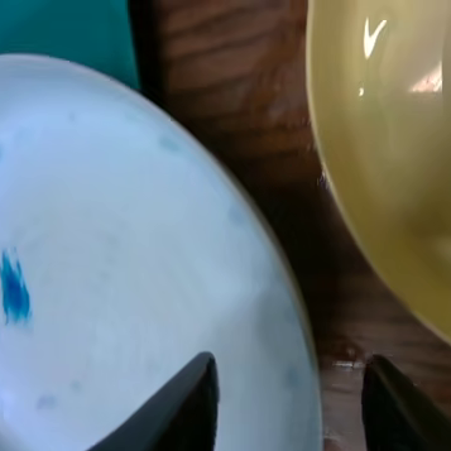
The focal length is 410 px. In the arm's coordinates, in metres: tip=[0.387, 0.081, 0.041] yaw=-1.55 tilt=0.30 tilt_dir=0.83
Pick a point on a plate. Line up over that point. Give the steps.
Plate: pixel (87, 265)
Spot straight below the gripper: (319, 297)
Error right in the picture ~ -0.084 m
Error up in the picture ~ 0.008 m
Picture right, in the arm's axes = (cos(yaw), sin(yaw)) = (cos(-1.55), sin(-1.55)) = (0.021, -1.000)
Picture up, in the arm's axes = (-sin(yaw), cos(yaw)) = (1.000, 0.021)
Move = error right * picture right + error up * picture up = -0.084 * (0.021, -1.000) + 0.008 * (1.000, 0.021) = (0.006, 0.084) m
New position = tip + move = (0.387, 0.081) + (0.006, 0.084) = (0.393, 0.165) m
Length of the move = sqrt(0.006**2 + 0.084**2) = 0.084 m
Lined up already (within 0.02 m)? 0.084 >= 0.02, so no
